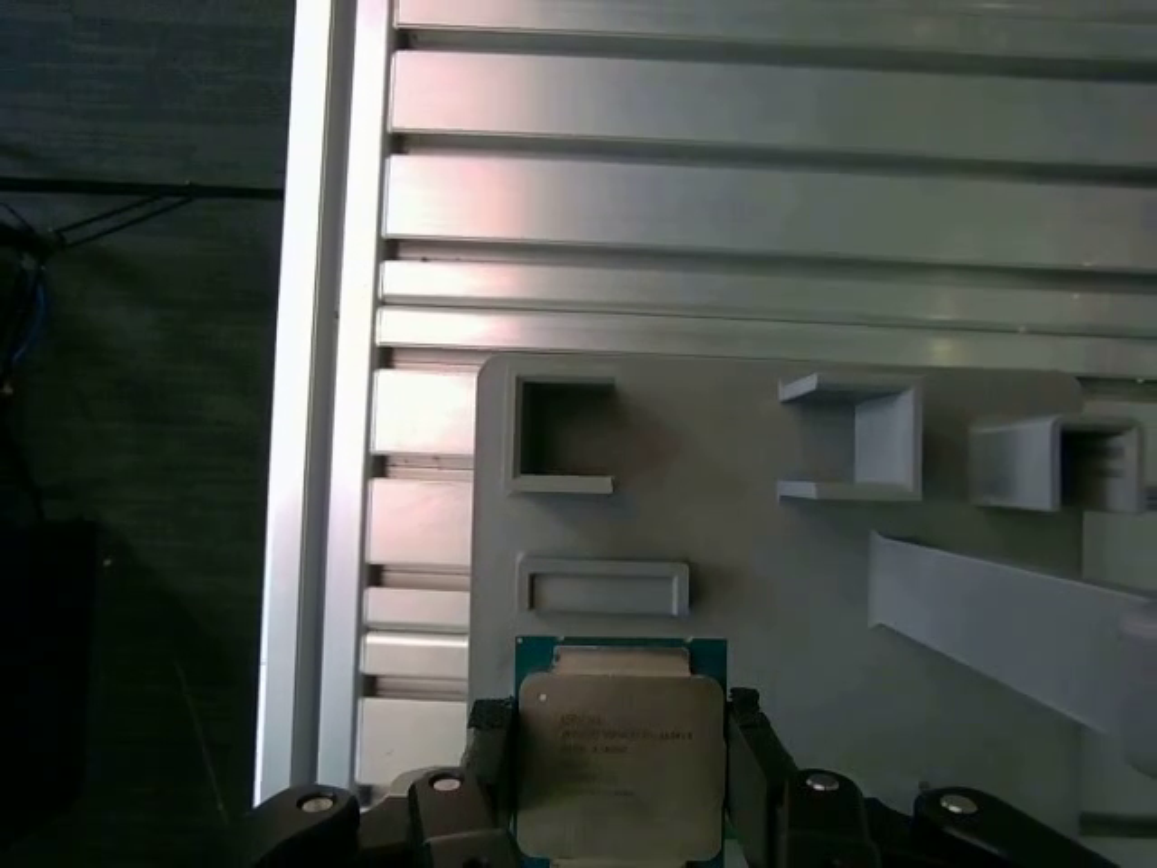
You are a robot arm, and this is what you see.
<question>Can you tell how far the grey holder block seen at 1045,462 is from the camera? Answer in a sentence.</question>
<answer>In this image, the depth of the grey holder block seen at 1045,462 is roughly 217 mm.</answer>
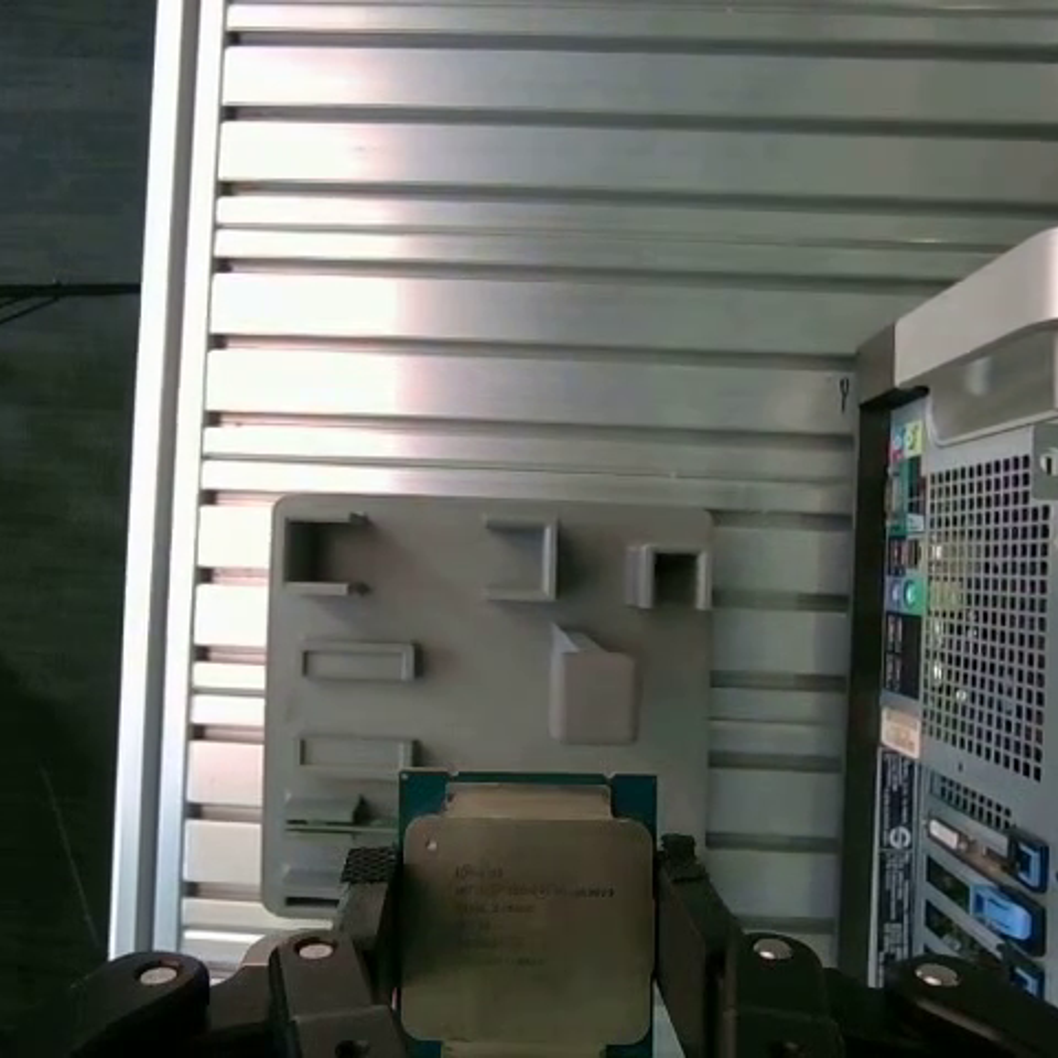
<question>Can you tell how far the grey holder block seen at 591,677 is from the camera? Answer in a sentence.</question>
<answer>In this image, the depth of the grey holder block seen at 591,677 is roughly 290 mm.</answer>
